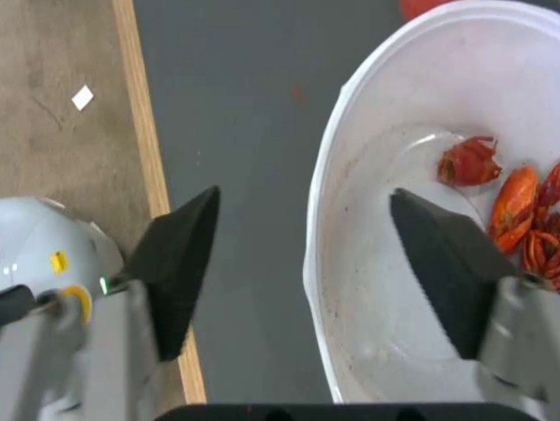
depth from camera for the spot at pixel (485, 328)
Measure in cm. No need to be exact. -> It's 8 centimetres away.
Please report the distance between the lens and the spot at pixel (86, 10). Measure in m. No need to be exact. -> Estimated at 1.08 metres.
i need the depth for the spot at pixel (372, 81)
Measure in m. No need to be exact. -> About 0.18 metres from the camera.
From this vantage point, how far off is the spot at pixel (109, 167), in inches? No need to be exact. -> That's 40 inches.
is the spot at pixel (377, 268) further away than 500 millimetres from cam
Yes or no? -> no
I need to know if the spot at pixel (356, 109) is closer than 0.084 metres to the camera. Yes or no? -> no
